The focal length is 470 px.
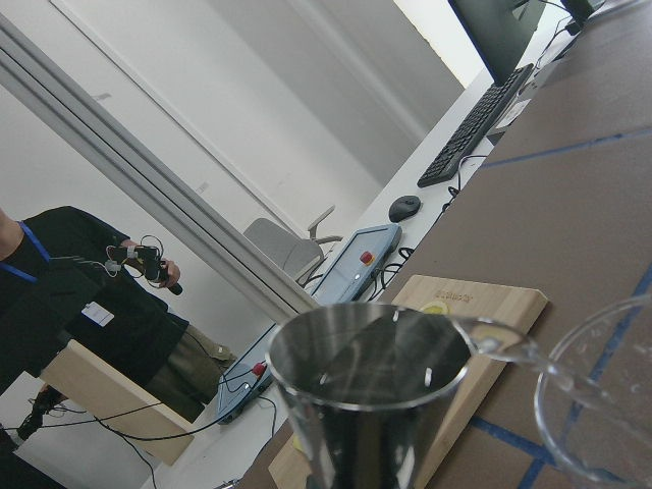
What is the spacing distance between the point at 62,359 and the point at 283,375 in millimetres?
1134

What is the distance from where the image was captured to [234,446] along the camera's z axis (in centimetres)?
101.6

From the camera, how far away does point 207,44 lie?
2541 mm

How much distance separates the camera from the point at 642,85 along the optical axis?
0.62m

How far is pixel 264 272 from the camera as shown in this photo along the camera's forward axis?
661mm

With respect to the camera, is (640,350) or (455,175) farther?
(455,175)

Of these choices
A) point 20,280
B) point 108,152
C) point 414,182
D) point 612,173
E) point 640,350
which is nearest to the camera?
point 640,350

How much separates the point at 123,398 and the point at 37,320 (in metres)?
0.28

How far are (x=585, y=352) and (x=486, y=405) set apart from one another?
0.323 feet

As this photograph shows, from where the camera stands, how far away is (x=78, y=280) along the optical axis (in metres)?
1.14

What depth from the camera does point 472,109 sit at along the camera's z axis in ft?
4.50

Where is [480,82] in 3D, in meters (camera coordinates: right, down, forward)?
(0.513, -0.551, 1.579)

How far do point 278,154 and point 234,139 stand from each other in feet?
0.84

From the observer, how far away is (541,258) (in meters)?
0.52

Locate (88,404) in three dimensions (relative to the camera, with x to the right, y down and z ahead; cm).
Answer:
(-57.7, 38.2, 114.5)

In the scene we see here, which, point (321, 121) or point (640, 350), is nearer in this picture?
point (640, 350)

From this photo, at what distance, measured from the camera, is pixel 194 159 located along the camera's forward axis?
98.91 inches

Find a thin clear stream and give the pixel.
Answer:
[499,346]
